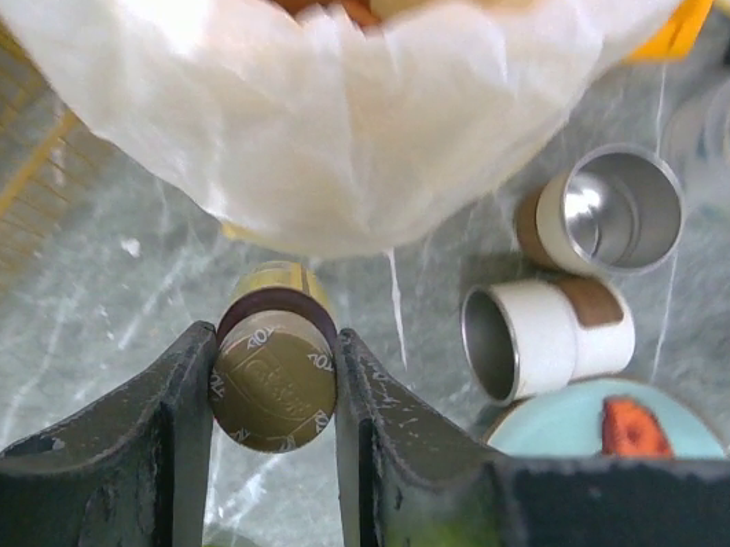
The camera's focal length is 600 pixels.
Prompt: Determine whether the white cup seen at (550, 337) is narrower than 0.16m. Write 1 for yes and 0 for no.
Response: 1

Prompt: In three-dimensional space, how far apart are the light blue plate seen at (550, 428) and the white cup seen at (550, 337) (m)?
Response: About 0.093m

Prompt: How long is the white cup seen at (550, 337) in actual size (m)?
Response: About 0.107m

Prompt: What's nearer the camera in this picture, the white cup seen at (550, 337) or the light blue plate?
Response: The white cup

